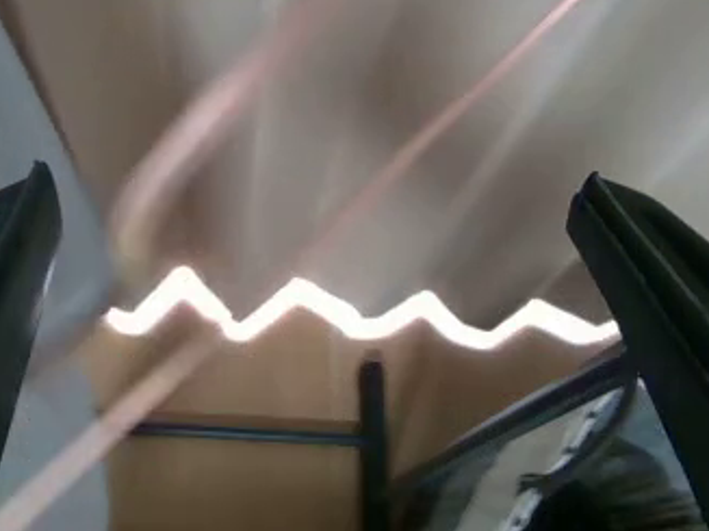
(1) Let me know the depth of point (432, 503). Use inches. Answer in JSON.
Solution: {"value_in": 32.7}
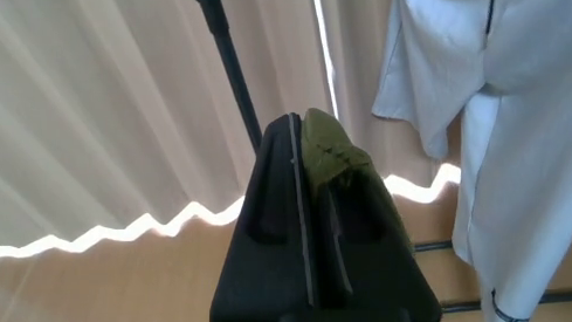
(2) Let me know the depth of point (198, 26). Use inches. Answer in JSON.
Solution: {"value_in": 26.5}
